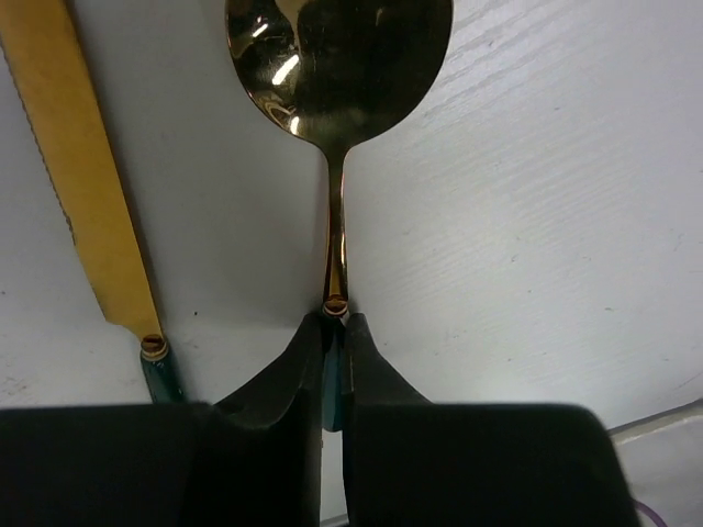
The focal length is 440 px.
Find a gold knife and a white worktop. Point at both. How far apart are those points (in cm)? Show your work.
Gold knife: pixel (77, 165), depth ≈ 9.5 cm
White worktop: pixel (528, 220), depth ≈ 13.2 cm
Difference in the image plane ≈ 11.5 cm
Depth difference = 13.2 − 9.5 = 3.7 cm
Straight-line distance = √(difference in the image plane² + depth difference²) = √(11.5² + 3.7²) = 12.1 cm
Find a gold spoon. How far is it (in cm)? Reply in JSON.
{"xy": [341, 65], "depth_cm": 8.7}
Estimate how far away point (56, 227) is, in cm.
10.8
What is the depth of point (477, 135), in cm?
10.8
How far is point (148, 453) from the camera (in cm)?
3.1
